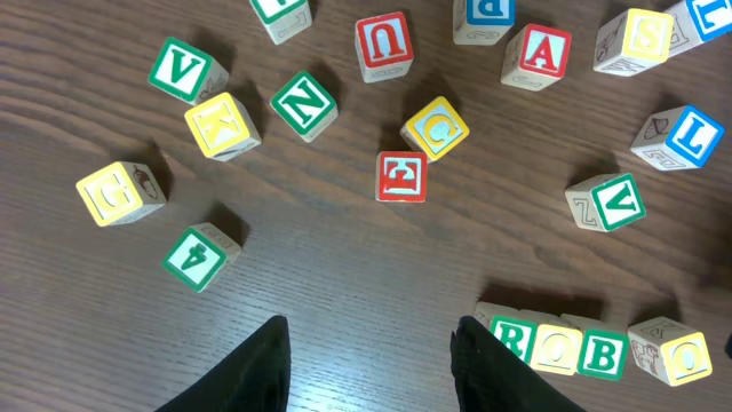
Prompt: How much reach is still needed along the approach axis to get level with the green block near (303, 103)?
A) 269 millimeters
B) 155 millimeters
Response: B

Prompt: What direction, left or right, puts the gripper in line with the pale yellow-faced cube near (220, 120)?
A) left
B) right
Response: A

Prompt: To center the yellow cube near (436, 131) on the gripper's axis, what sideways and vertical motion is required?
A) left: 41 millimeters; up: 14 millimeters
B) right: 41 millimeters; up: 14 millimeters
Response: B

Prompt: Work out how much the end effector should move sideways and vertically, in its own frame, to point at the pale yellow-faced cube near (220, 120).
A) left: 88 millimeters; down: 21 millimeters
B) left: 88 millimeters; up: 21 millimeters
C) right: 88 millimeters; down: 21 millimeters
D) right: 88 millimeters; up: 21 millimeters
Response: B

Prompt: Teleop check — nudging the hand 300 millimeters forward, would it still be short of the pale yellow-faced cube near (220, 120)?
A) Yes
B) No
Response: B

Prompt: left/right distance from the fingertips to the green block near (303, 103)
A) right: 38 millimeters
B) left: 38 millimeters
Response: B

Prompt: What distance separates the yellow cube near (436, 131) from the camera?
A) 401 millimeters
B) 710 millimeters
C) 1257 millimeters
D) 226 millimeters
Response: D

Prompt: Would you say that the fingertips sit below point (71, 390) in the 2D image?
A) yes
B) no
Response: B

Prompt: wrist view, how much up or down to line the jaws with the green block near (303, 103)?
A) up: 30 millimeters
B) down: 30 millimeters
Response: A

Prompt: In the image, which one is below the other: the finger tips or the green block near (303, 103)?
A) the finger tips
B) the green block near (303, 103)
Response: A

